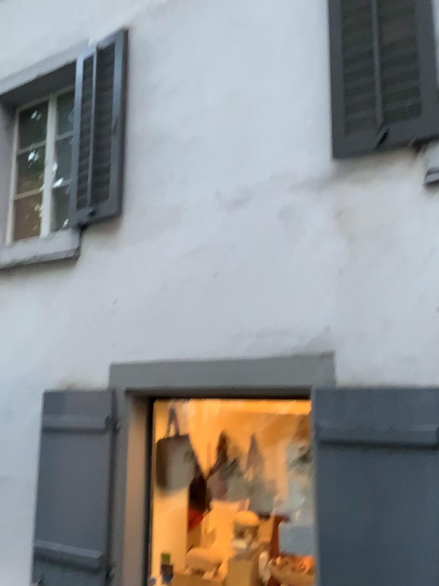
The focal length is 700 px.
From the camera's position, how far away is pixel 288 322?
146 inches

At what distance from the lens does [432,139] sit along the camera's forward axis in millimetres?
3397

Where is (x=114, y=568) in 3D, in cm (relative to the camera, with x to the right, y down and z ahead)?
(-61, 160, 417)

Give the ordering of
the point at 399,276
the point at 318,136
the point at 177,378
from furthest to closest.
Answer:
the point at 177,378 → the point at 318,136 → the point at 399,276

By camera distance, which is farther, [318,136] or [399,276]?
[318,136]

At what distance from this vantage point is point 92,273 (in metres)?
4.73

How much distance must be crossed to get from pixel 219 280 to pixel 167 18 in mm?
1960

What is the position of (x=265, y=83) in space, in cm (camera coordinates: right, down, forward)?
(27, -123, 408)

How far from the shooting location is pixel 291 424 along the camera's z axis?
13.6 feet

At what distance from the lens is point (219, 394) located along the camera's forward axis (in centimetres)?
408

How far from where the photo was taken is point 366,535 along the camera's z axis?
3217 millimetres

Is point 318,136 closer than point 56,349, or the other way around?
point 318,136

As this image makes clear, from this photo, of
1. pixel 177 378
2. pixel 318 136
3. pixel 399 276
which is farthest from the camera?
pixel 177 378

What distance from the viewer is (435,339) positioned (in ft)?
10.5

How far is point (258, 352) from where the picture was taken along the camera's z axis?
3.79 m

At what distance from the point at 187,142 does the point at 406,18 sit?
1.53 metres

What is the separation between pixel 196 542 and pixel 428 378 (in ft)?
6.94

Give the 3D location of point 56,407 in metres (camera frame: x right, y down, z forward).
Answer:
(-1.07, 0.75, 4.61)

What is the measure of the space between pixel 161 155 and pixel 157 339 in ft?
3.97

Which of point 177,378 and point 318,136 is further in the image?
point 177,378

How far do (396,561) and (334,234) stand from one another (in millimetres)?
1536

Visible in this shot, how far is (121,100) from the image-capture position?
4.77 metres

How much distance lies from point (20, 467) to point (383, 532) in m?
2.76
